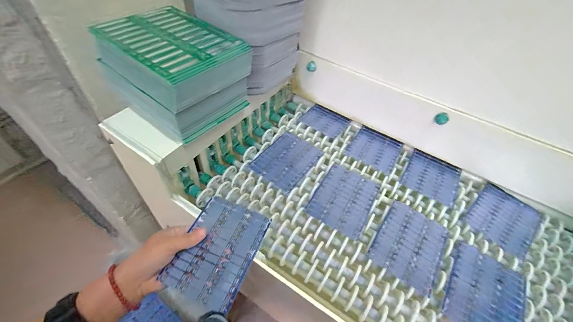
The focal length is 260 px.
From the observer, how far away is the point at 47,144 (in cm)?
73.6

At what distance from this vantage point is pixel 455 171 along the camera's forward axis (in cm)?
58.4

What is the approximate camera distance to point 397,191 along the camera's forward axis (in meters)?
0.543

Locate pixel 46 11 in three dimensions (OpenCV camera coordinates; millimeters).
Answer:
(-505, -314, 548)

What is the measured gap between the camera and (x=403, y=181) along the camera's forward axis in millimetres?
552

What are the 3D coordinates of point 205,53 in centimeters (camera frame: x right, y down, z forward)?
(-12.6, -16.7, 40.4)

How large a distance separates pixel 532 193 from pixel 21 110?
3.832ft

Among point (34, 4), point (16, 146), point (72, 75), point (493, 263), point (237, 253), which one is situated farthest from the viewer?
point (16, 146)

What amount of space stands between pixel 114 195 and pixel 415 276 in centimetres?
96.5

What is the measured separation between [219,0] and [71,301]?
49.2cm

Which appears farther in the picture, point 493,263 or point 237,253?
point 493,263

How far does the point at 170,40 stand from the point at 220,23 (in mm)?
95

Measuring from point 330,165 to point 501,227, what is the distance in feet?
1.125

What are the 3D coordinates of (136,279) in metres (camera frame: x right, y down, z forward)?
(-0.196, 0.155, 0.340)

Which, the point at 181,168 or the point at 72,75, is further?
the point at 72,75

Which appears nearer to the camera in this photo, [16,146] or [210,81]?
[210,81]

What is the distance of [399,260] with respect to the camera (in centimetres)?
43.8

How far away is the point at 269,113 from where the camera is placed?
0.675m

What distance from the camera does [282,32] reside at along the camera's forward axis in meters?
0.490

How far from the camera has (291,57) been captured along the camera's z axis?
0.563 m

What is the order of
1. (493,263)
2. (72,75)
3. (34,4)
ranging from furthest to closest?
(72,75)
(34,4)
(493,263)

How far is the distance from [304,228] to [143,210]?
83.7 centimetres

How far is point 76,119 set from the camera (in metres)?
0.672
